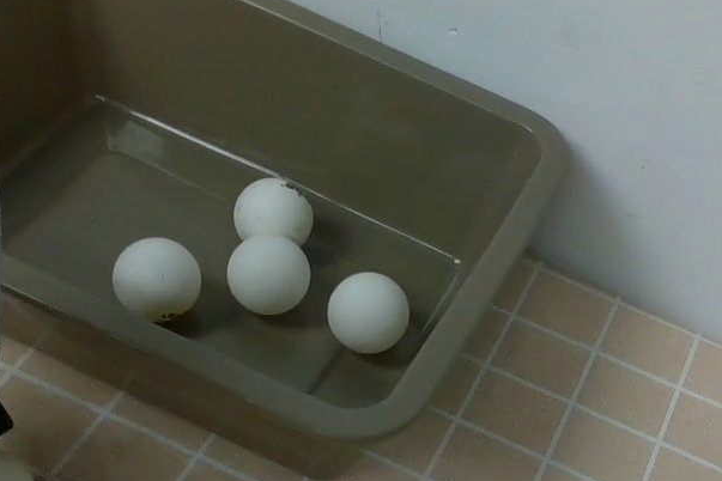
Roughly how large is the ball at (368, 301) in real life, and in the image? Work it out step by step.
Physical size ≈ 4.0 cm
Opposite edges: (368, 272), (368, 353)
Size in the image = 353 - 272 = 81 px
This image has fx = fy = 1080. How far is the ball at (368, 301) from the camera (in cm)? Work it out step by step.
Depth = focal length * physical size / size in the image = 1080 * 4.0 / 81 = 53.3 cm
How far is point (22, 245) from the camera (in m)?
0.556
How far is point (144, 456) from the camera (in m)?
0.489
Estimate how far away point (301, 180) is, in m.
0.619
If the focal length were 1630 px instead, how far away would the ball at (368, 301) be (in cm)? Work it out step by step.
Depth = focal length * physical size / size in the image = 1630 * 4.0 / 81 = 80.5 cm
